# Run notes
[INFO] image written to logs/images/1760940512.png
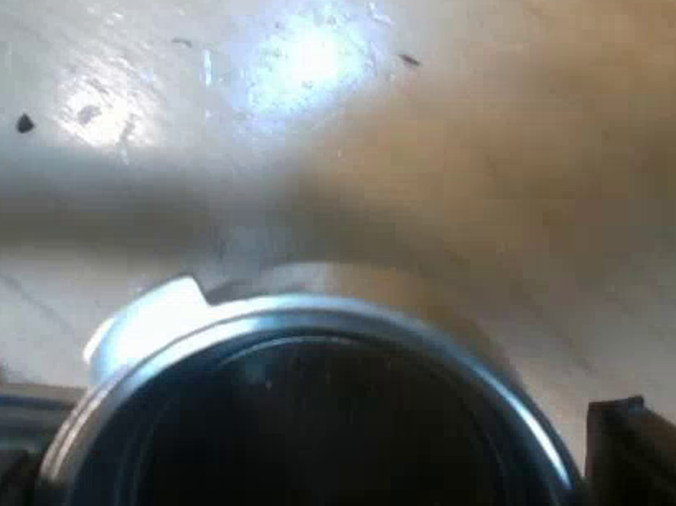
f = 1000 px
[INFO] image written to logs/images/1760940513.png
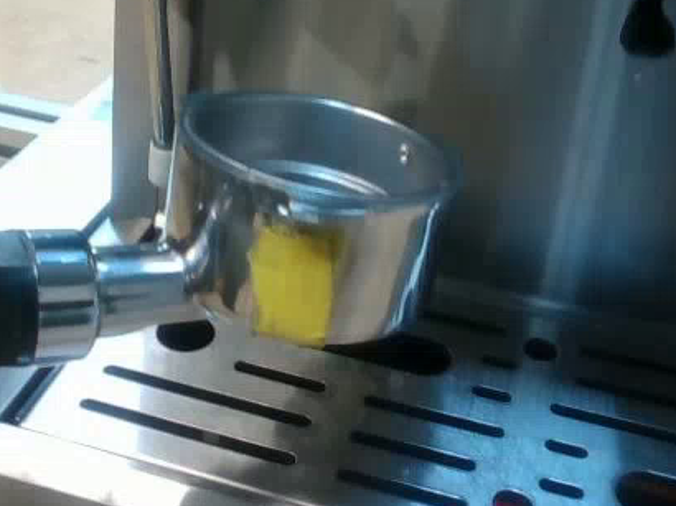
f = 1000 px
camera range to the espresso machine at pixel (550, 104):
31.2 cm
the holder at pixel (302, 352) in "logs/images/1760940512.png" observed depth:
12.8 cm
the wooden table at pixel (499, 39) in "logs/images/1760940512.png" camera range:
20.5 cm
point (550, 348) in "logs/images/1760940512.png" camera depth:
22.2 cm
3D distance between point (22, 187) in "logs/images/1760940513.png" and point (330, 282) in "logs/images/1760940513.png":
23.9 cm
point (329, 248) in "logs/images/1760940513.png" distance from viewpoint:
18.8 cm
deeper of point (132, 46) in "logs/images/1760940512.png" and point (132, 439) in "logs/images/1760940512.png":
Point (132, 46) in "logs/images/1760940512.png"
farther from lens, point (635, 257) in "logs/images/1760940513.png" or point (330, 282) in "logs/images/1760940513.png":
Point (635, 257) in "logs/images/1760940513.png"
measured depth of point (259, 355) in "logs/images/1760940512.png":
12.7 cm
